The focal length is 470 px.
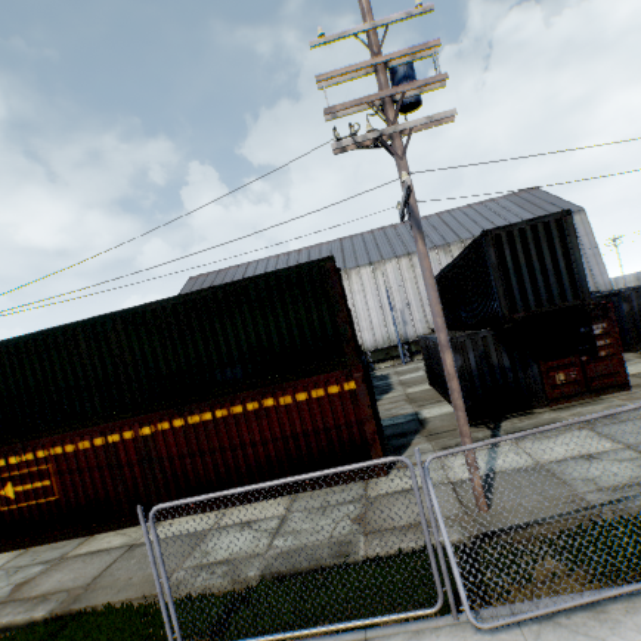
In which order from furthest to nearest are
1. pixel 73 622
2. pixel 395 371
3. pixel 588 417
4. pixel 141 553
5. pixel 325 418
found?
pixel 395 371 → pixel 325 418 → pixel 141 553 → pixel 73 622 → pixel 588 417

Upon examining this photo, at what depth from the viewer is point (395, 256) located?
5269cm

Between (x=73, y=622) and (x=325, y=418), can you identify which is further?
(x=325, y=418)

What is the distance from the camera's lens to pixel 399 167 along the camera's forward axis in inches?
355

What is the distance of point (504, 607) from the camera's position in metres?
5.75

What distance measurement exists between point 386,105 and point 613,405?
1112 cm

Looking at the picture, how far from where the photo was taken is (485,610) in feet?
19.0

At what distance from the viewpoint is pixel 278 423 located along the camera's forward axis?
41.5 ft

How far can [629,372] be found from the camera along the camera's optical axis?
708 inches

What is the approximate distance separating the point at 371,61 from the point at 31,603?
1259cm

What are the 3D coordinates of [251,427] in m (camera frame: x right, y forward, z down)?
(-1.87, 12.76, 2.94)

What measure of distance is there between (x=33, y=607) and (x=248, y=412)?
20.1 ft

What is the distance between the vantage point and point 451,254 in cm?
5154

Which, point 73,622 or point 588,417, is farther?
point 73,622

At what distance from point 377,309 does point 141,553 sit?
4253 cm

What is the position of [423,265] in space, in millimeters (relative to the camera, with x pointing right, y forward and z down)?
(1927, 8912, -1023)

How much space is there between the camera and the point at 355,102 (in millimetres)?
9069

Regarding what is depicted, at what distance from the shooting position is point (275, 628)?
6.57 m

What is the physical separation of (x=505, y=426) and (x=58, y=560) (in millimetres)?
13008

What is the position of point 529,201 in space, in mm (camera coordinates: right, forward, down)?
(25136, 57505, -14183)

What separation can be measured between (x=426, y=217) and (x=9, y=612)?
6036 centimetres

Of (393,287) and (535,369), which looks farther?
(393,287)

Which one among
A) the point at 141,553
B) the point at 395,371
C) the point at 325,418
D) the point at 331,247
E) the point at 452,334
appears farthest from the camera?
the point at 331,247
